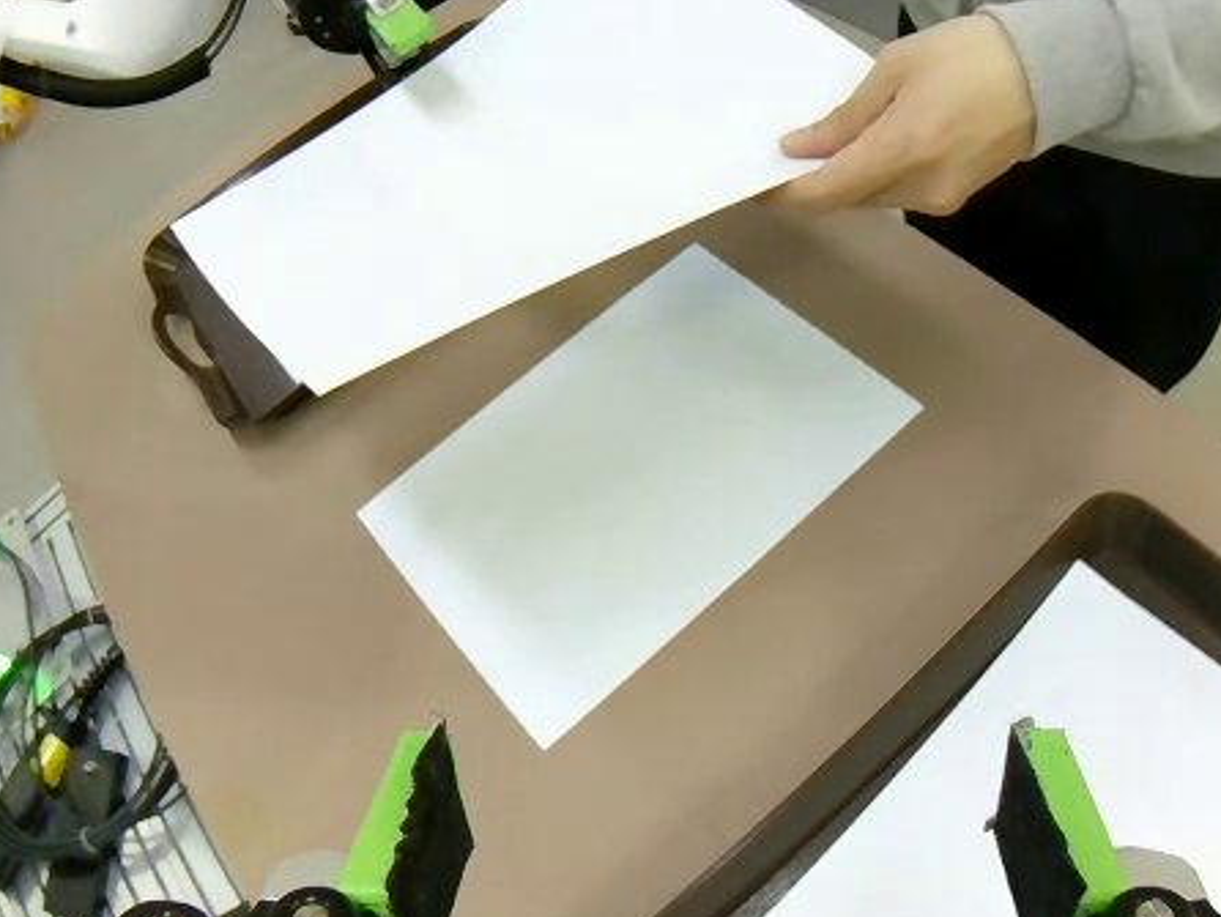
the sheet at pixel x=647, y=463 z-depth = 59.0 centimetres
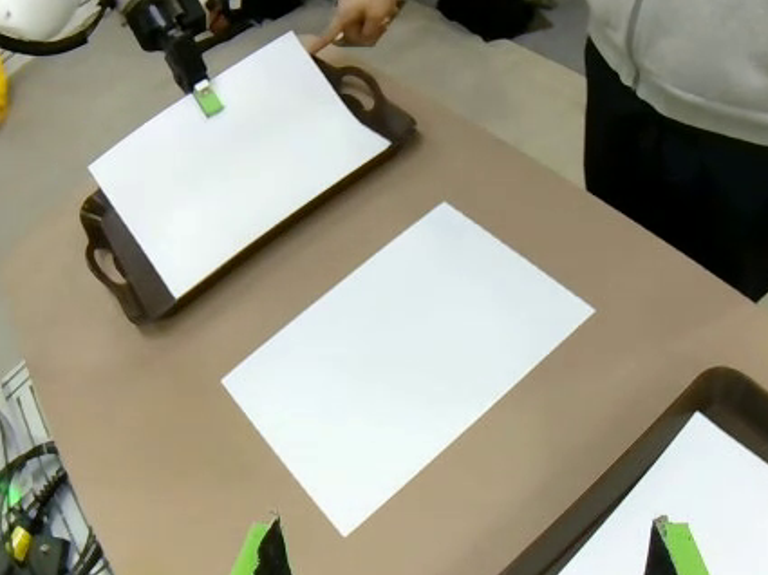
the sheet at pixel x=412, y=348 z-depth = 59.0 centimetres
